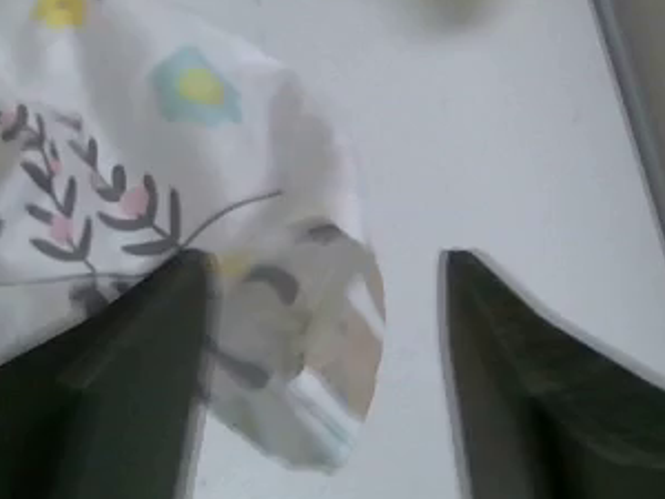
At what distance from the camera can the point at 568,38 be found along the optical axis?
1.799 feet

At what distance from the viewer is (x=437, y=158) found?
1.545 feet

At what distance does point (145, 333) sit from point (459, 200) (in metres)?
0.384

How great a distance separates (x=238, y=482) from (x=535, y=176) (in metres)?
0.255

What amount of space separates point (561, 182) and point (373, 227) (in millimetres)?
156

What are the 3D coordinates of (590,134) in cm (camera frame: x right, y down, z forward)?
(16.7, -7.5, 55.4)

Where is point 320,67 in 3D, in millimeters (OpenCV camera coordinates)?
(-6, -91, 426)

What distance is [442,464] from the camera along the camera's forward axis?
1.505ft

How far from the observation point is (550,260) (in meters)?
0.522

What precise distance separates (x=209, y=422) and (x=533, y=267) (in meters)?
0.225

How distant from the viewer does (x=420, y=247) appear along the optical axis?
1.505ft

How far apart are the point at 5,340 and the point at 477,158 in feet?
1.090

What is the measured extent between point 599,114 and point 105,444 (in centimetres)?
52.1

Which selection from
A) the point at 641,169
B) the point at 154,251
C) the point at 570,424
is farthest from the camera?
the point at 641,169

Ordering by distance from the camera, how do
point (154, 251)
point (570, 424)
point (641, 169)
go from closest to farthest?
point (570, 424) < point (154, 251) < point (641, 169)

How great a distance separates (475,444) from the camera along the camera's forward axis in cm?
11.4

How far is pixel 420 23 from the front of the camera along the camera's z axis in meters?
0.470

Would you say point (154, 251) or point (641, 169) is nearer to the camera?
point (154, 251)

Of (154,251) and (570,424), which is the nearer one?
(570,424)

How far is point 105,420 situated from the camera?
93 millimetres

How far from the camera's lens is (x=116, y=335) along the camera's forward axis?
4.06 inches

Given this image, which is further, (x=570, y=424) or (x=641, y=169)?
(x=641, y=169)

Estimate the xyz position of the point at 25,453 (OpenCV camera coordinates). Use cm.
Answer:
(-2.5, 1.6, 7.2)
